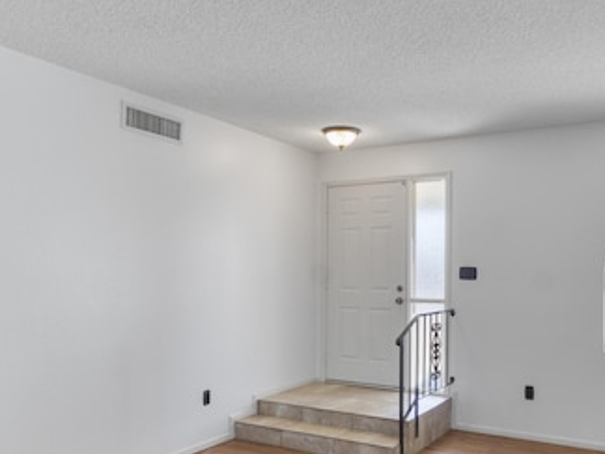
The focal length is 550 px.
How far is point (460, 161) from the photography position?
188 inches

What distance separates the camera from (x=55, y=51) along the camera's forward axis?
3.29 metres

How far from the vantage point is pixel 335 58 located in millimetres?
3165

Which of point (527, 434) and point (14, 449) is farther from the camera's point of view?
point (527, 434)

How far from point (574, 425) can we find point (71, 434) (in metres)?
3.57

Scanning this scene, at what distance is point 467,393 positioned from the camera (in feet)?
15.0

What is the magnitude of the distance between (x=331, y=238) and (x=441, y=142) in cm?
145

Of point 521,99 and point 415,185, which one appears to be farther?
point 415,185

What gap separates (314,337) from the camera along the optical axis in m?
5.53

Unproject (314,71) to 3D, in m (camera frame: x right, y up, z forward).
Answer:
(0.09, 0.92, 3.39)

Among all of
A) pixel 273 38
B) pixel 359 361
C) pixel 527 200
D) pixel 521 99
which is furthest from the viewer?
pixel 359 361

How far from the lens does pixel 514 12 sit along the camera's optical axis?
98.3 inches

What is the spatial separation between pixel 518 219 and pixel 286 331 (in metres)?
2.32

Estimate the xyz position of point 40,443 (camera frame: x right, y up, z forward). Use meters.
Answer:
(-1.47, -1.24, 3.28)

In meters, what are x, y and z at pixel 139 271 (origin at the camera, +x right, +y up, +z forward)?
(-1.07, -0.31, 3.89)

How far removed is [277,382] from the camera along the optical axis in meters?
5.03

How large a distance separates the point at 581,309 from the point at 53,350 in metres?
3.70

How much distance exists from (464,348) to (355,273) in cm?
129

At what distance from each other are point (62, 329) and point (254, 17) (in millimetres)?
2104

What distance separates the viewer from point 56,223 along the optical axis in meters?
3.44

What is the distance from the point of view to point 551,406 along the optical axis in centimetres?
416

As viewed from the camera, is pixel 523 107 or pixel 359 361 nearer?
pixel 523 107

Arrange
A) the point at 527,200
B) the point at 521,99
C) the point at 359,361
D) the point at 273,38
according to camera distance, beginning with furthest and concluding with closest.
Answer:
the point at 359,361
the point at 527,200
the point at 521,99
the point at 273,38
